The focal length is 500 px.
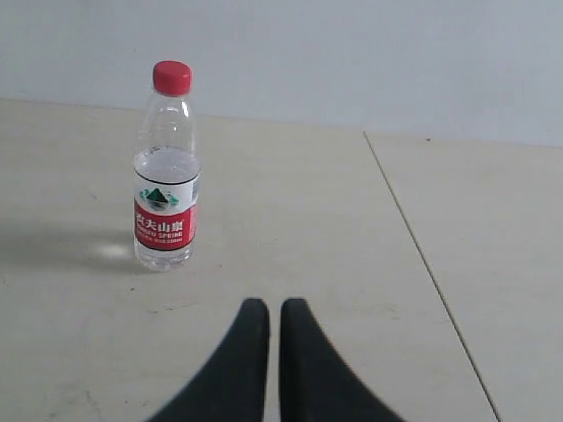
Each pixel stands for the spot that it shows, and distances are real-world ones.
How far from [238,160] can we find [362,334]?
330mm

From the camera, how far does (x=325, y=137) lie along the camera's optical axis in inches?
32.76

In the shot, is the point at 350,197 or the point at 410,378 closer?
the point at 410,378

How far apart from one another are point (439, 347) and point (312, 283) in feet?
0.491

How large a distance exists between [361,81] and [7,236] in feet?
1.758

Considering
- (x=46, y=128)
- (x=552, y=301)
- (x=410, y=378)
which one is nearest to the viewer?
(x=410, y=378)

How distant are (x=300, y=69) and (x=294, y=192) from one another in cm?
20.1

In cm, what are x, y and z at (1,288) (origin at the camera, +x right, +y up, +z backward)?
(-27.8, -7.7, -50.6)

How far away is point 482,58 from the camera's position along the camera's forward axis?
30.59 inches

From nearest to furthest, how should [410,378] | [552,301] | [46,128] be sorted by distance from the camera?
[410,378]
[552,301]
[46,128]

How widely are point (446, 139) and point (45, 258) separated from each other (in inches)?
26.07

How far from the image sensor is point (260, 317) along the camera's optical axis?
10.6 cm

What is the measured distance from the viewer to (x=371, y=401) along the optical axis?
7.6cm

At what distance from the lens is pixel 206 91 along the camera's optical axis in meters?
0.772

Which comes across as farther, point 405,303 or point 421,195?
point 421,195

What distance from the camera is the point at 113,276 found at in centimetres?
53.8

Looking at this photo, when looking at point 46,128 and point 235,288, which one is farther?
point 46,128

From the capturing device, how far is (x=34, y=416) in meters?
0.415

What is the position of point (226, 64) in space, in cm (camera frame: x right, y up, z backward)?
(-8.3, 21.9, -74.6)

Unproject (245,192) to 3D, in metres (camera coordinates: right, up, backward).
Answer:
(-0.049, 0.025, -0.684)

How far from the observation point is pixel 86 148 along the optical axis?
2.319ft

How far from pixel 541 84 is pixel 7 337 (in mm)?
826

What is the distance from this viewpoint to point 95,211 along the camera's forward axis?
611 millimetres
